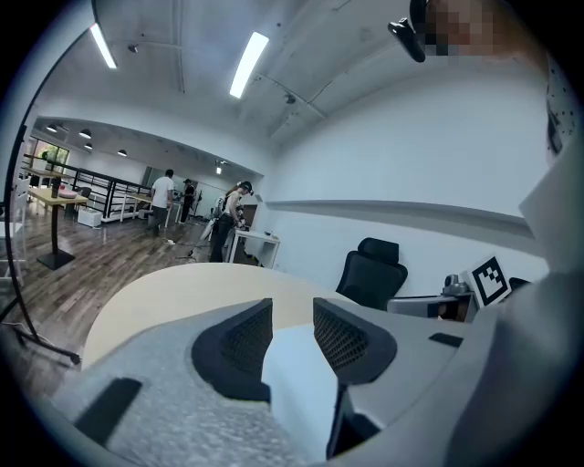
[INFO] the surface at (342, 213) depth value: 4.9 ft
[INFO] spatial distance the surface at (265, 171) to the surface at (342, 213): 8.1 ft
[INFO] the surface at (368, 259) z distance from camera: 3.5 ft
[INFO] camera-to-surface at (265, 171) distance: 10.6 ft
[INFO] measured distance the surface at (368, 259) to the surface at (222, 151): 11.1 ft
[INFO] estimated depth of the surface at (222, 151): 8.8 ft
